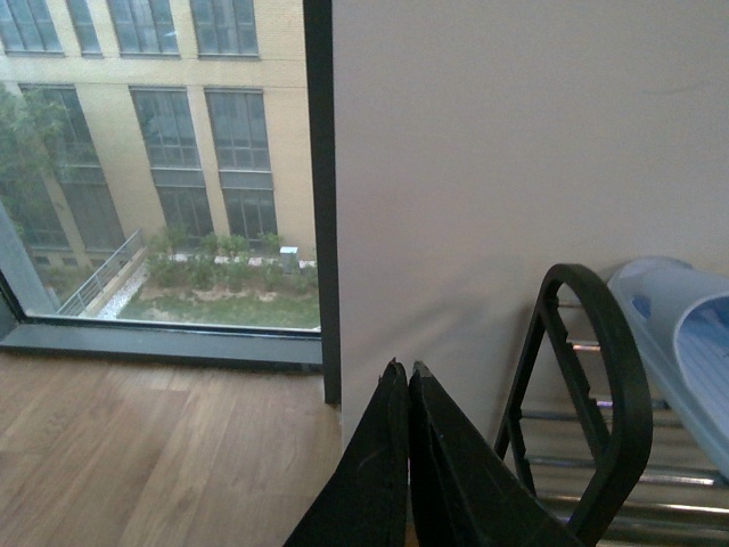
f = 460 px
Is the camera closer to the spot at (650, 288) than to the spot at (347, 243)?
yes

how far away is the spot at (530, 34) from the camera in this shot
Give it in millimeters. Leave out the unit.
332

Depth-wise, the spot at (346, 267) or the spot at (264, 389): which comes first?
spot at (346, 267)

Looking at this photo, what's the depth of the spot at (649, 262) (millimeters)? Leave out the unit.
418

